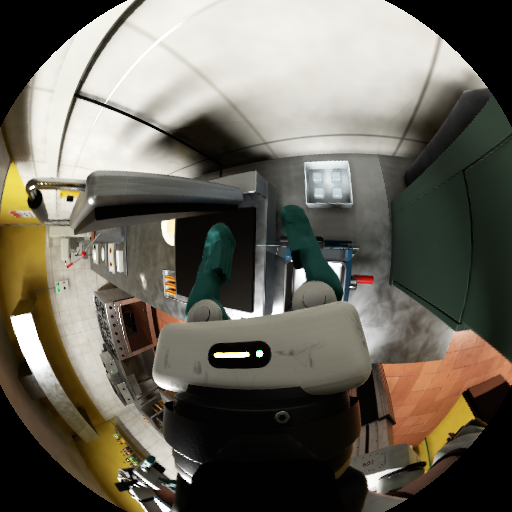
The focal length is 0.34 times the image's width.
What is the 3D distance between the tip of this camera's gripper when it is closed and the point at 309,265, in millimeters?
56

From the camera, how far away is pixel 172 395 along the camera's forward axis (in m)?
1.17

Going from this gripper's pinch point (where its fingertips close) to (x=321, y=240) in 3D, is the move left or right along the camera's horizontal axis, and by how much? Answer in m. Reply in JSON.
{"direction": "right", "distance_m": 0.055}

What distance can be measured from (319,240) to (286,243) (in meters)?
0.03

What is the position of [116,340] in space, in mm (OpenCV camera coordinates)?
(-1909, 1156, 1616)

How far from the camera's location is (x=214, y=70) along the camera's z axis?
16.4cm

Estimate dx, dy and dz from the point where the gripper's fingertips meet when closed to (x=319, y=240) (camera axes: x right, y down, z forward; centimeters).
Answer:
(5.3, 0.7, 1.7)

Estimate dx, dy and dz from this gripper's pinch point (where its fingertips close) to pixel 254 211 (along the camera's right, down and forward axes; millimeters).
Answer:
(-4, -97, 322)

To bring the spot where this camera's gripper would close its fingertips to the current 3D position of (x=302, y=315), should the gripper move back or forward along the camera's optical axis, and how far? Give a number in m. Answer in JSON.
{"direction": "back", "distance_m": 0.075}

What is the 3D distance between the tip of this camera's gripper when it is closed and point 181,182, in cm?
15.9

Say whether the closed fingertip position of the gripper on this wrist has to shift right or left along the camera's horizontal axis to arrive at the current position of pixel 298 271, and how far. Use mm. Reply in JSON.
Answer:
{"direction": "right", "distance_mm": 85}

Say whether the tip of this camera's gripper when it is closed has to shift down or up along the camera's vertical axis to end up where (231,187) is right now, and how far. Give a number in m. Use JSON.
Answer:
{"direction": "up", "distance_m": 0.117}

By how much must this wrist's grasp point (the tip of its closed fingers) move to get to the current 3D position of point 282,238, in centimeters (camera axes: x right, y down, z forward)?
(2.3, 0.5, 3.1)

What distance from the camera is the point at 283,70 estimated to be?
166mm

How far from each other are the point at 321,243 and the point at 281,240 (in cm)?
3.6

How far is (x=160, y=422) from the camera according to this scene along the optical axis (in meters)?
0.84

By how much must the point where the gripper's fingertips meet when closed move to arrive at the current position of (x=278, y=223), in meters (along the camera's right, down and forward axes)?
(0.070, -0.082, 0.412)

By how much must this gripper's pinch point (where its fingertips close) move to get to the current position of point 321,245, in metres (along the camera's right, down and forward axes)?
(0.059, 0.011, 0.027)

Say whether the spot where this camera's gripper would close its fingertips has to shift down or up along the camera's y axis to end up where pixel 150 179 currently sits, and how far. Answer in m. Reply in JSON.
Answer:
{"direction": "up", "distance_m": 0.071}
